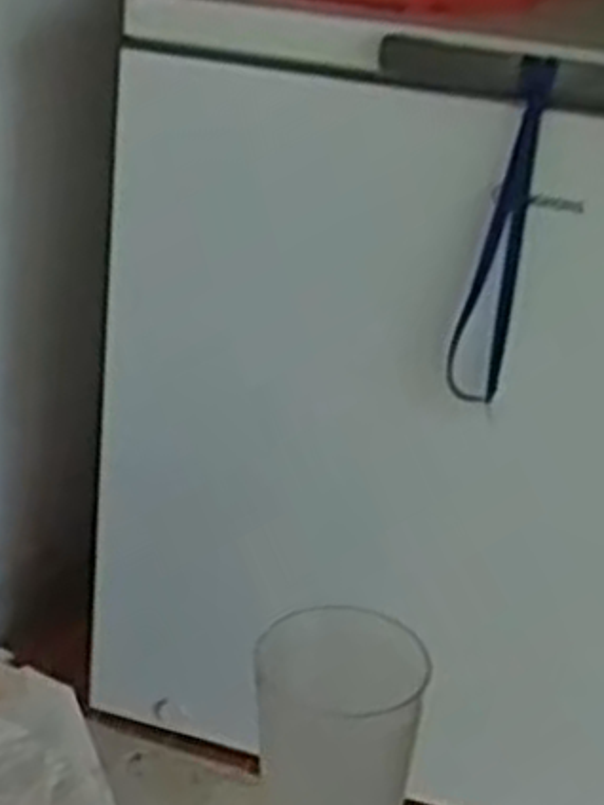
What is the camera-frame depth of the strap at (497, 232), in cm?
115.1
